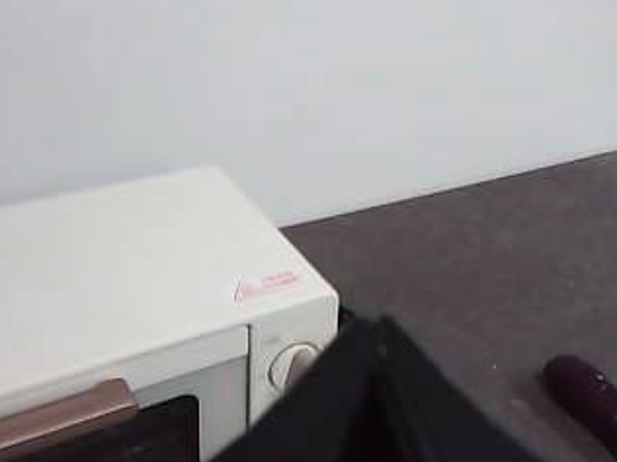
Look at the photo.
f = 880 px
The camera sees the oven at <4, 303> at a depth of 56.4 cm.
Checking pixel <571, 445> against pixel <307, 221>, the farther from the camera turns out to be pixel <307, 221>.
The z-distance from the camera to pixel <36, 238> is 62.6 cm.
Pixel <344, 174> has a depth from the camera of 103.9 cm.
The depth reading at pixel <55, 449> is 53.9 cm.
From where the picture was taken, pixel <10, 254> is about 60.9 cm away.
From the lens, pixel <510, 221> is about 105.4 cm away.
